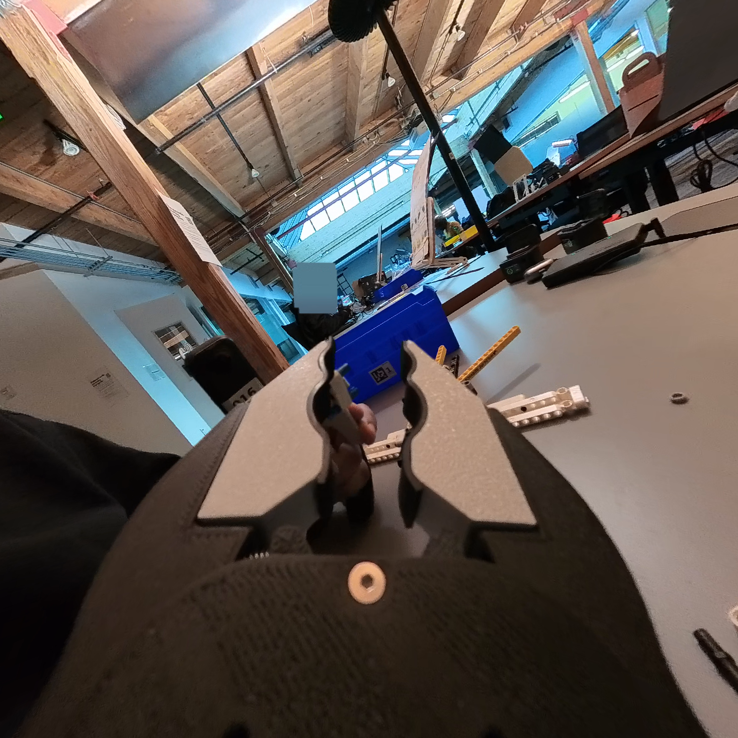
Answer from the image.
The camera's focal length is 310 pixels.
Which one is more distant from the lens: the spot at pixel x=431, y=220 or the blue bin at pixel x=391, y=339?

spot at pixel x=431, y=220

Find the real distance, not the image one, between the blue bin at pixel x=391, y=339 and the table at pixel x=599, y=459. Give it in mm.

349

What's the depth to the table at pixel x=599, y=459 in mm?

191

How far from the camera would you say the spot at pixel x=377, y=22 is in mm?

1385

